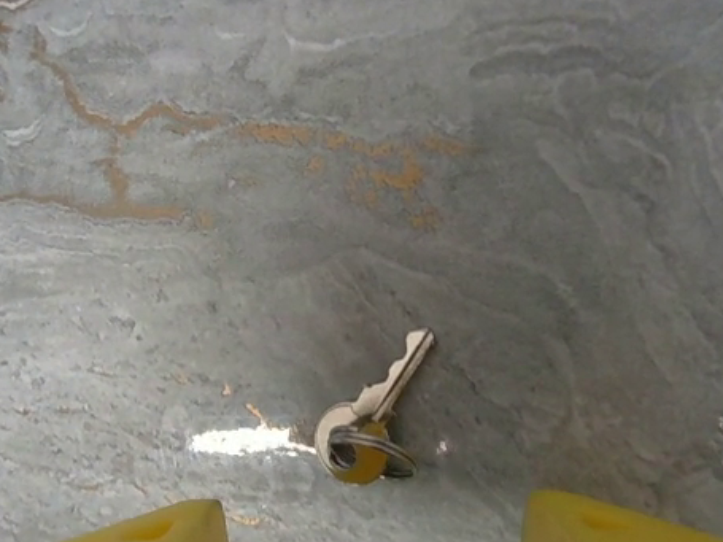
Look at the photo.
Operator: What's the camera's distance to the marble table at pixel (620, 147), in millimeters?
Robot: 85
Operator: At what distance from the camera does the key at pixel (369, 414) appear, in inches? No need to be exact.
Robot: 4
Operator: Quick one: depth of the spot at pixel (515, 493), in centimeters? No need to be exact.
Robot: 10
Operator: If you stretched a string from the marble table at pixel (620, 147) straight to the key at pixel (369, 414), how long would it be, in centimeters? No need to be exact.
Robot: 6
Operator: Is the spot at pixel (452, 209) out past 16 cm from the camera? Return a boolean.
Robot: False
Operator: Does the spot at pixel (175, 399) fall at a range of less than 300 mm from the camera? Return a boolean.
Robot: True
